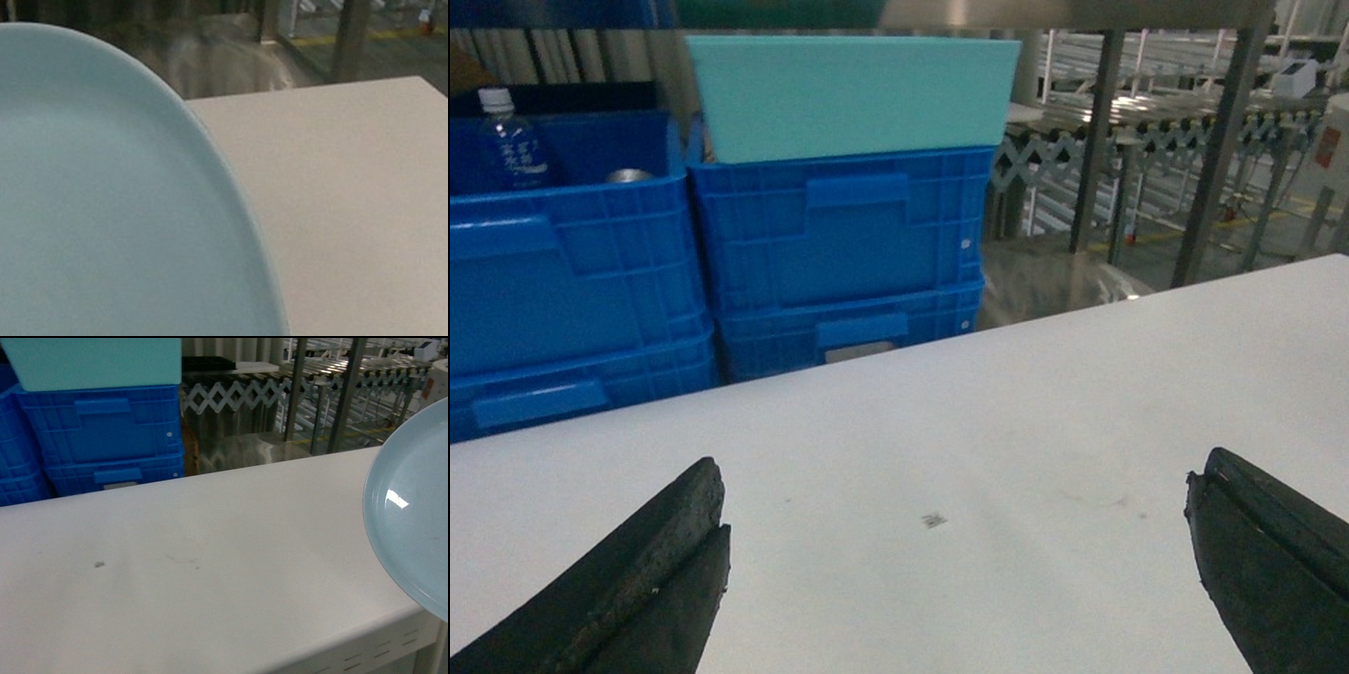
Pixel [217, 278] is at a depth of 124 mm.
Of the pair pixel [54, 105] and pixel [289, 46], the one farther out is pixel [289, 46].
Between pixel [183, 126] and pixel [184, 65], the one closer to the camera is pixel [183, 126].
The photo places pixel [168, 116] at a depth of 134 mm.
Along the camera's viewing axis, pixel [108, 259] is 141 mm out.
